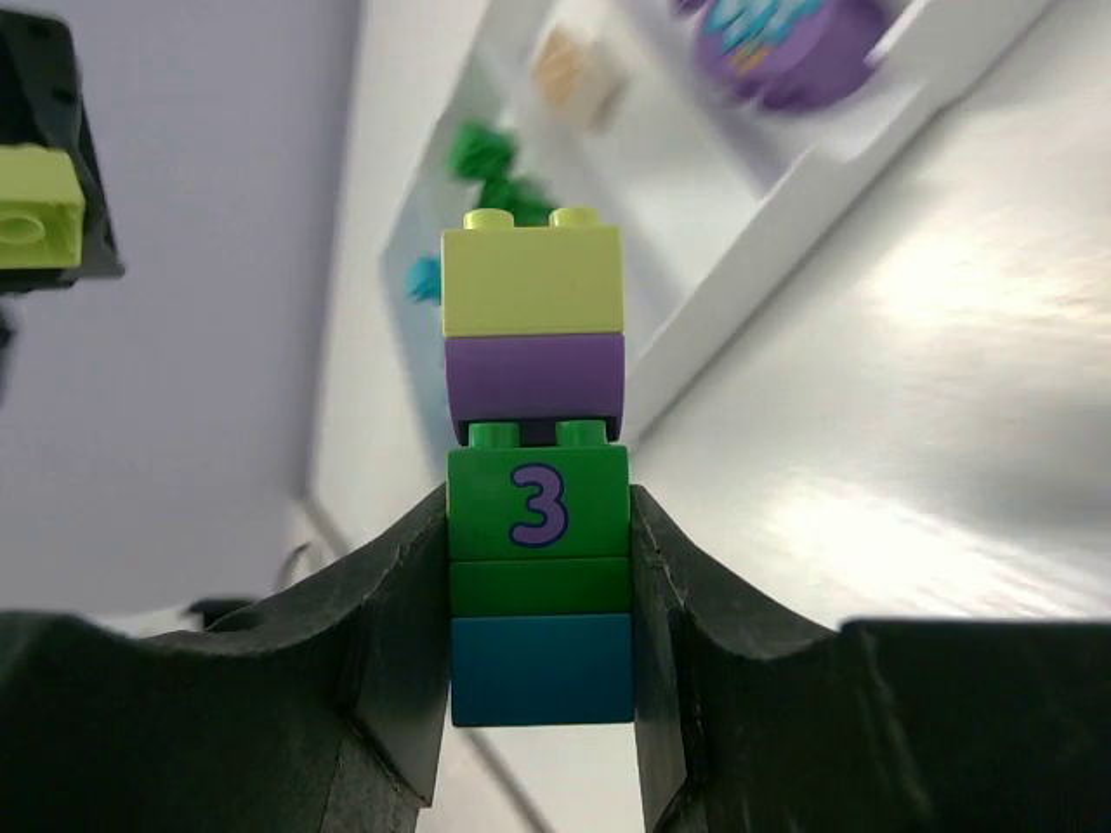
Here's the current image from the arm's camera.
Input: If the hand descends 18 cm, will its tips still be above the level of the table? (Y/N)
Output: N
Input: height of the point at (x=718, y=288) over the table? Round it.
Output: Its height is 3 cm.
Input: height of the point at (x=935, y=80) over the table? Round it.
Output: Its height is 2 cm.
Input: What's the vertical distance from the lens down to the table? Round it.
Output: The camera is at 22 cm.
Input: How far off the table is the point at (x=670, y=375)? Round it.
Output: Its height is 2 cm.
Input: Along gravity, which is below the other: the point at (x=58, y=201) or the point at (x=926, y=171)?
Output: The point at (x=926, y=171) is lower.
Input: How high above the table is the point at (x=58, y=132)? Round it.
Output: Its height is 23 cm.
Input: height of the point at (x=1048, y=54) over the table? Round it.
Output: Its height is 0 cm.
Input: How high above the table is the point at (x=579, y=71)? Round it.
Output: Its height is 3 cm.
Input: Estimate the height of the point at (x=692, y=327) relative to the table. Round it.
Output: It's 3 cm up.
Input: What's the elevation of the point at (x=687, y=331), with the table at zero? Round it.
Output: Its height is 3 cm.
